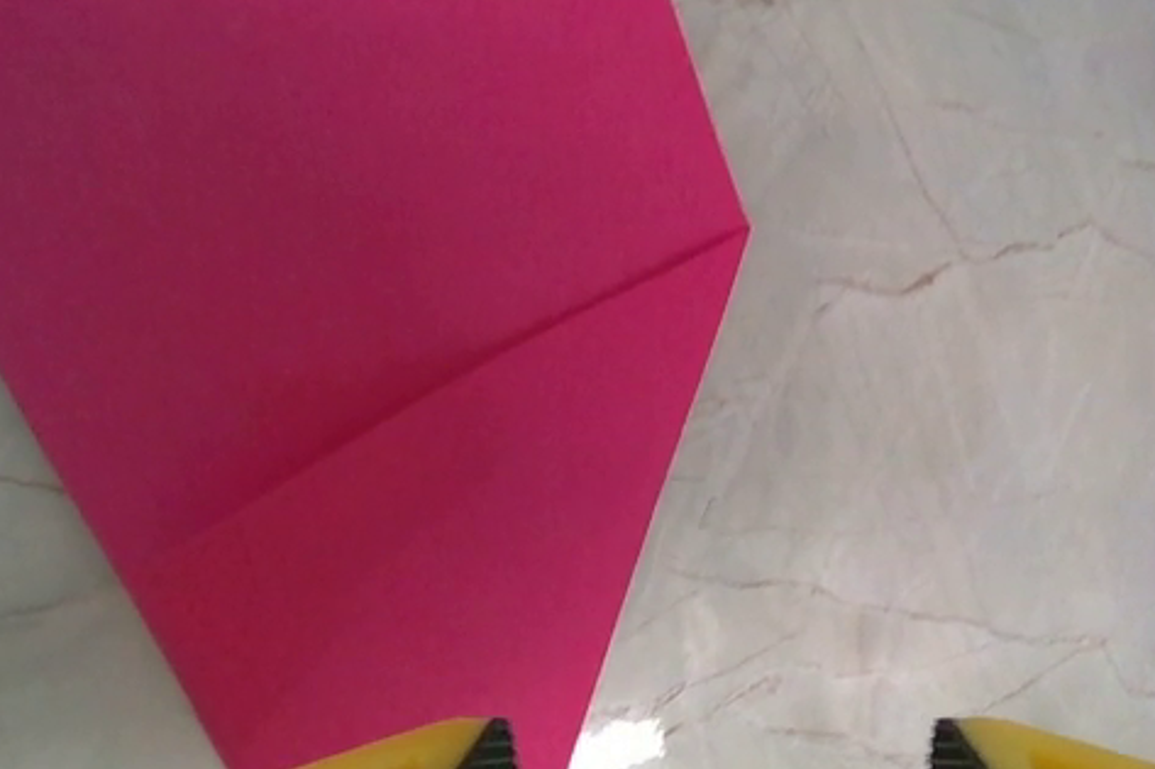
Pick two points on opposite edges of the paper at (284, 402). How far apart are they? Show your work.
True size: about 8.3 cm
Endpoints: (18, 402), (689, 402)
Size in the image = 689 - 18 = 671 px
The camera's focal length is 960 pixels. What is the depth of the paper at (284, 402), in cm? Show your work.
Depth = focal length * true size / size in the image = 960 * 8.3 / 671 = 11.9 cm
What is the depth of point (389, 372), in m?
0.12
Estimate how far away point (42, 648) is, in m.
0.10
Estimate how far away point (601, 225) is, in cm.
13.7
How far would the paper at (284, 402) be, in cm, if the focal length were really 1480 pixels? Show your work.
Depth = focal length * true size / size in the image = 1480 * 8.3 / 671 = 18.3 cm
